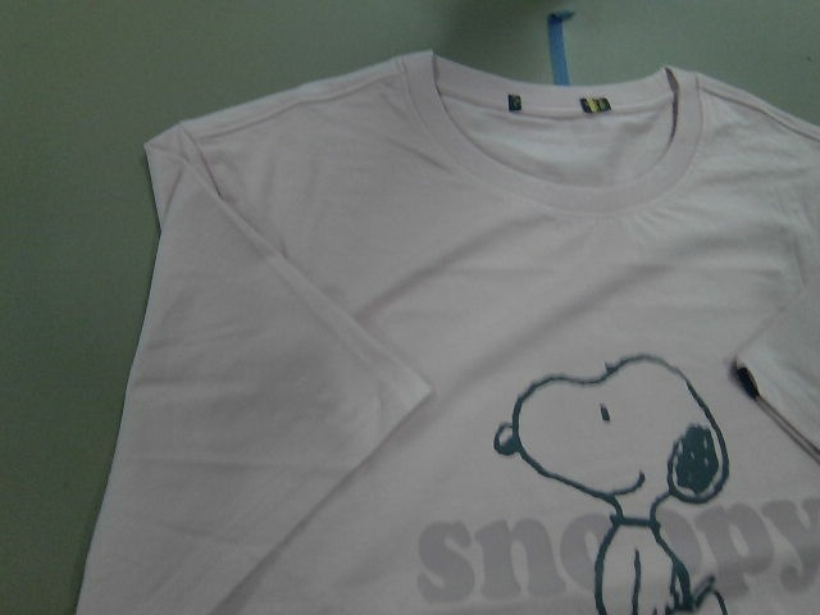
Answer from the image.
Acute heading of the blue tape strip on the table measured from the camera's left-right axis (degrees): 84
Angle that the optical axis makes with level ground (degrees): 70
